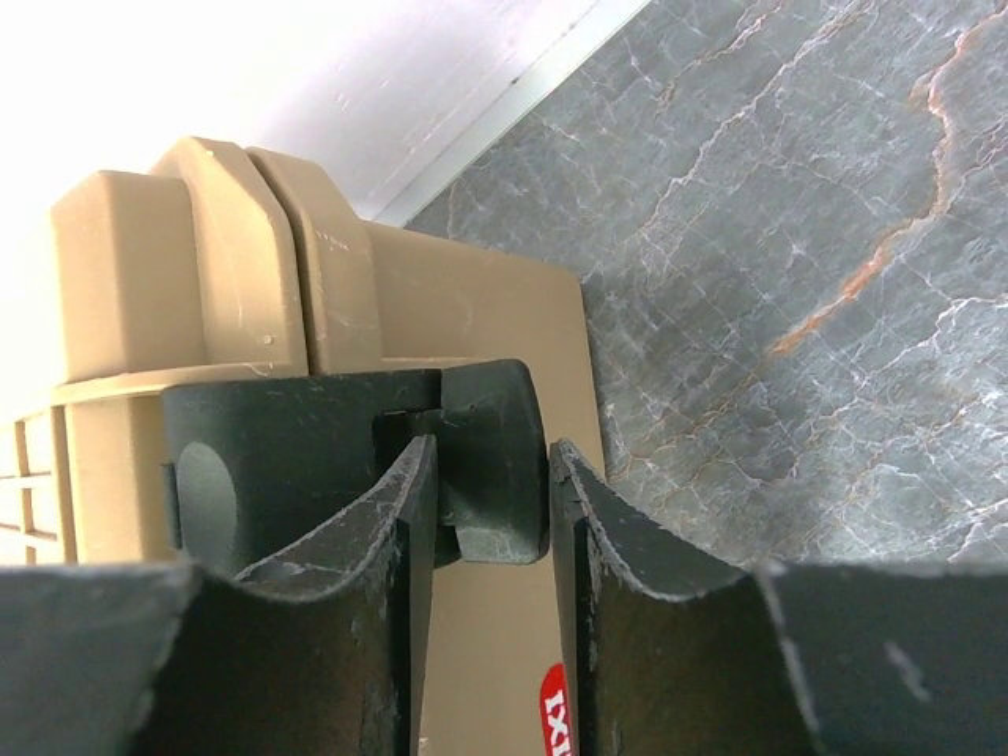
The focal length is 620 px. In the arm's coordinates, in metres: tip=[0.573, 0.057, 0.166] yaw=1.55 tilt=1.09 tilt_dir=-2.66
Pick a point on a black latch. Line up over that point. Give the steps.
Black latch: pixel (492, 413)
Going straight down, the gripper lands at: (499, 452)
Gap right in the image ~ -0.004 m
Gap up in the image ~ 0.009 m
Image right, in the arm's axes = (cos(yaw), sin(yaw)) = (cos(1.55), sin(1.55)) = (0.021, 1.000)
Image up, in the arm's axes = (-sin(yaw), cos(yaw)) = (-1.000, 0.021)
Move = gap right * image right + gap up * image up = -0.004 * (0.021, 1.000) + 0.009 * (-1.000, 0.021) = (-0.009, -0.004) m
New position = tip + move = (0.573, 0.057) + (-0.009, -0.004) = (0.564, 0.053) m
Length of the move = sqrt((-0.009)**2 + (-0.004)**2) = 0.010 m
Lined up before moving (within 0.02 m)? 0.010 < 0.02, so yes
